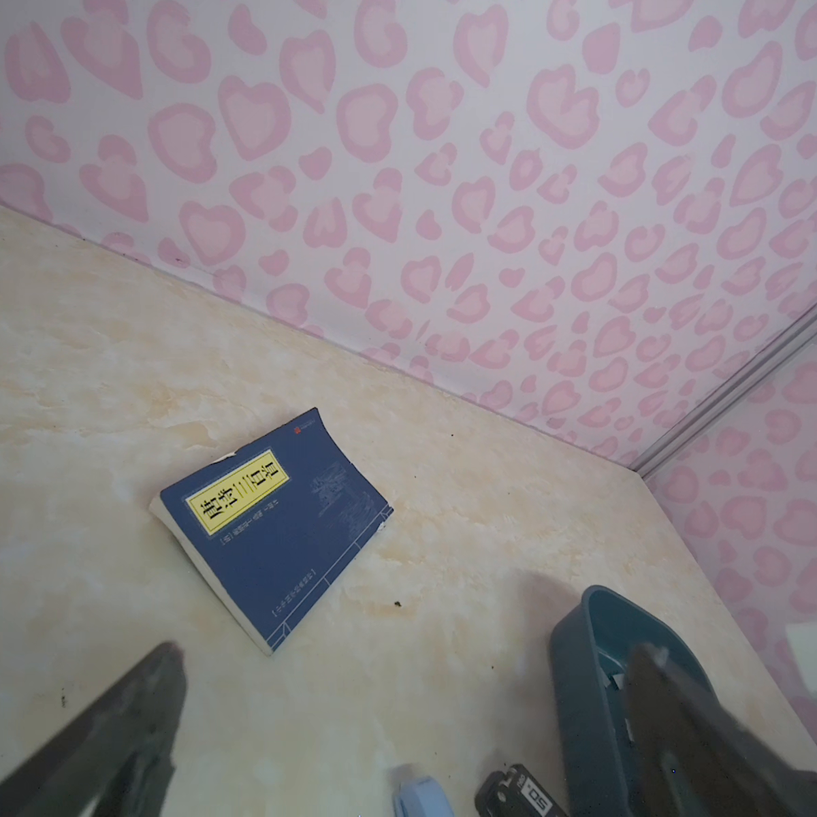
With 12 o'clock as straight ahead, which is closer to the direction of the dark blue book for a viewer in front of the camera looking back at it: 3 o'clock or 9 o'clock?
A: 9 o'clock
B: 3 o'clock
B: 3 o'clock

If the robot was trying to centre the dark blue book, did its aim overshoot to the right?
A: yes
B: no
A: yes

